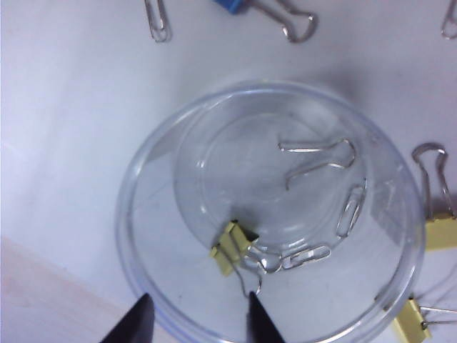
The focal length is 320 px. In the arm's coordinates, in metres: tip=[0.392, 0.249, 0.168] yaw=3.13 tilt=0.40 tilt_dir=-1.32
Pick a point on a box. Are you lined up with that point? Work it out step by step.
Box: pixel (143, 236)
Spot straight below the gripper: (233, 218)
Gap right in the picture ≈ -0.052 m
Gap up in the picture ≈ -0.015 m
Picture right, in the arm's axes = (cos(yaw), sin(yaw)) = (cos(3.13), sin(3.13)) = (-1.000, 0.012)
Picture up, in the arm's axes = (-sin(yaw), cos(yaw)) = (-0.012, -1.000)
Move = gap right · picture right + gap up · picture up = -0.052 · (-1.000, 0.012) + (-0.015) · (-0.012, -1.000) = (0.052, 0.014) m
Goal = tip + move = (0.392, 0.249) + (0.052, 0.014) = (0.444, 0.263) m
Length of the move = √(0.052² + 0.014²) = 0.054 m
Lined up (within 0.02 m)? 0.054 ≥ 0.02, so no
